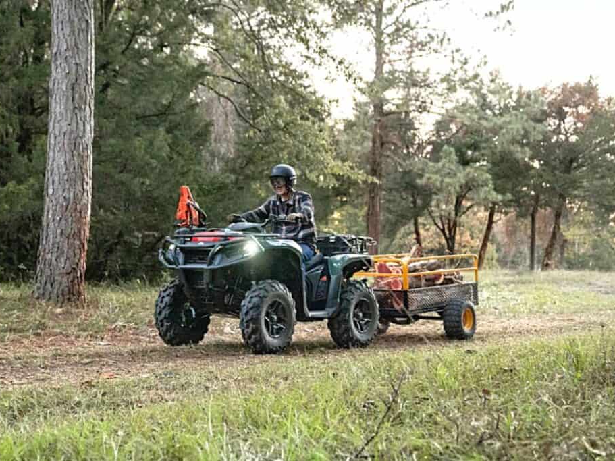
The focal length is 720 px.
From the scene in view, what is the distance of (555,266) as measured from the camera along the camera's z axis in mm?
45675

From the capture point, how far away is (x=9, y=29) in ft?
40.8

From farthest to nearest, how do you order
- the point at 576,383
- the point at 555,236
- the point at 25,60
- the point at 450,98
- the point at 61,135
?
the point at 555,236
the point at 450,98
the point at 25,60
the point at 61,135
the point at 576,383

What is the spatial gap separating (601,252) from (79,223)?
57.7 metres

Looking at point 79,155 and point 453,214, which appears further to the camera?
point 453,214

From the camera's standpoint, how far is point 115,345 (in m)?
8.15

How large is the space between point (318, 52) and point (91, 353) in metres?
9.51

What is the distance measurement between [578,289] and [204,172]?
417 inches

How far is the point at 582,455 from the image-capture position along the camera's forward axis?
3.20 meters

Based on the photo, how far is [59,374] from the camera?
6153 millimetres

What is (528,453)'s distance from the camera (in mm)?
3198

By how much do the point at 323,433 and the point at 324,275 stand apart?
480 centimetres

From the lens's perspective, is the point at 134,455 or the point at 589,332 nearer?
the point at 134,455

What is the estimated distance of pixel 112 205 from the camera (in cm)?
1390

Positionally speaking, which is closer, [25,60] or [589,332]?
[589,332]

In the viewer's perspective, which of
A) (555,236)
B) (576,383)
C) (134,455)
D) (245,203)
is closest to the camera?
(134,455)

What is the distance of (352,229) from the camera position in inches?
1673

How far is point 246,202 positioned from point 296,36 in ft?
12.3

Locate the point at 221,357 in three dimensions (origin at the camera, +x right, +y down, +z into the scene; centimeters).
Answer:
(-85, 125, 713)

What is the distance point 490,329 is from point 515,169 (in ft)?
88.5

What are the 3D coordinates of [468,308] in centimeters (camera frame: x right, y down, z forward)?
(211, 102, 948)

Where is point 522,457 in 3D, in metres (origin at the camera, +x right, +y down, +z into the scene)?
(0.93, 0.99, 3.15)

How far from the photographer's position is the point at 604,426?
3490 mm
